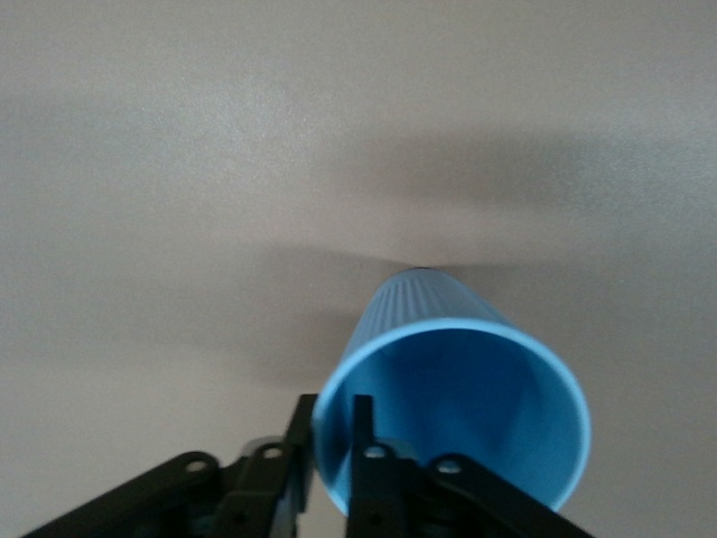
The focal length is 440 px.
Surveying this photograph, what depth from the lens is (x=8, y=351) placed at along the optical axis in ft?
0.808

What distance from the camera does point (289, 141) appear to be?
207mm

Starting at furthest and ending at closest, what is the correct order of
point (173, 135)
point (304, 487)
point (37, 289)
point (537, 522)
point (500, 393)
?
point (37, 289) > point (173, 135) > point (500, 393) > point (304, 487) > point (537, 522)

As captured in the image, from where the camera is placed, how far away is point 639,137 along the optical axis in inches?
7.83

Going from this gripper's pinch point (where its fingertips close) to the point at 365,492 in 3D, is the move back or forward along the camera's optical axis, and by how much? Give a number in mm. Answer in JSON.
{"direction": "back", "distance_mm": 67}

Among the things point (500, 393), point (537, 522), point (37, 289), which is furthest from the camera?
point (37, 289)

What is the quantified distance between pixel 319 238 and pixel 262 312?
5.1 cm

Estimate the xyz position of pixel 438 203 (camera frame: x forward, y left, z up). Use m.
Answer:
(0.211, -0.037, 0.034)

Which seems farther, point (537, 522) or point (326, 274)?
point (326, 274)

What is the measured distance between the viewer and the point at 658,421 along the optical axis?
0.238 metres

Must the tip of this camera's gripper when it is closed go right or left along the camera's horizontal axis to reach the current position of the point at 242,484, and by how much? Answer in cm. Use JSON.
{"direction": "left", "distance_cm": 1.9}

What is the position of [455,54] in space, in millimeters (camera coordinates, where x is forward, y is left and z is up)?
(193, -42, 98)

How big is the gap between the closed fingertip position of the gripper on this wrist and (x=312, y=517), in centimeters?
13.9

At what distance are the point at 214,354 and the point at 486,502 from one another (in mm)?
180

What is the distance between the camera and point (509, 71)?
19.4cm

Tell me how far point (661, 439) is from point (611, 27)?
8.50 inches

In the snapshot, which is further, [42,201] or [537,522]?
[42,201]

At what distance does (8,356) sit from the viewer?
0.247 meters

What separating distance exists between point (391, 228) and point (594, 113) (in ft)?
0.349

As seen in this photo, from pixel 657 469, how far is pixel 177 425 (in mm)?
279

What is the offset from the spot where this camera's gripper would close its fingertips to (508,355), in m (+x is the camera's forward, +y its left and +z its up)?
(0.019, -0.072, 0.028)

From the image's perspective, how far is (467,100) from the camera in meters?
0.198

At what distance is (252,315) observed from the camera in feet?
0.763

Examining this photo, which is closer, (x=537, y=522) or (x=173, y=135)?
(x=537, y=522)

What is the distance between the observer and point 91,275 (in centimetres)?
23.1

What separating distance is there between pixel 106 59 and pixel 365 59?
121mm

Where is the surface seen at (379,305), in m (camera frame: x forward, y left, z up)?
(0.163, -0.006, -0.012)
